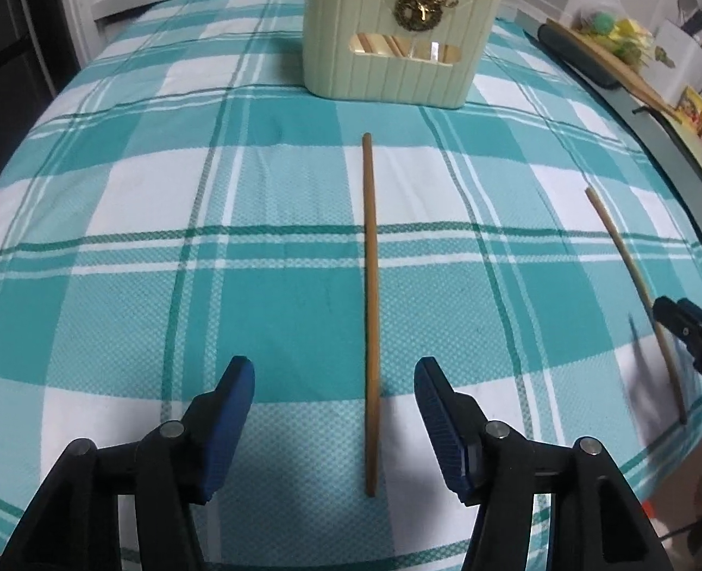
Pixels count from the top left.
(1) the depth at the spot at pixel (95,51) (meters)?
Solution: The camera is 0.465 m from the spot at pixel (95,51).
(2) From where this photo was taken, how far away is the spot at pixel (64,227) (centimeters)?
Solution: About 16.7 cm.
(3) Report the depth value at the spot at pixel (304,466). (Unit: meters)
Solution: Maybe 0.128 m.
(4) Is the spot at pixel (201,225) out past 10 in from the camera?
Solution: no
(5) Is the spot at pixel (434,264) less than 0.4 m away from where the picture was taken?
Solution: yes
